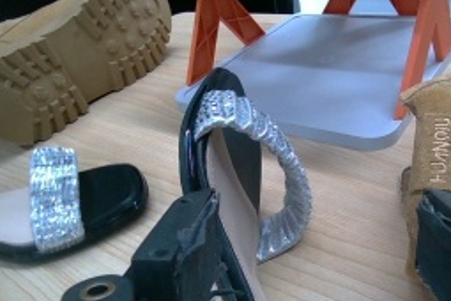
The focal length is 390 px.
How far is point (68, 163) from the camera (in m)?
0.289
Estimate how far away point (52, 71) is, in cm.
40.1
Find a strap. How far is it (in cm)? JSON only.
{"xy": [227, 110], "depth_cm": 18.5}
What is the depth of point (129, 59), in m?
0.473
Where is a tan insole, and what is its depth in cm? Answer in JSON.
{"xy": [237, 215], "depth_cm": 20.9}
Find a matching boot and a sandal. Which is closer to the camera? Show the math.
Matching boot: pixel (32, 66), depth: about 38.3 cm
Sandal: pixel (43, 218), depth: about 25.6 cm
Comparison: 25.6 < 38.3
Closer to the camera: sandal
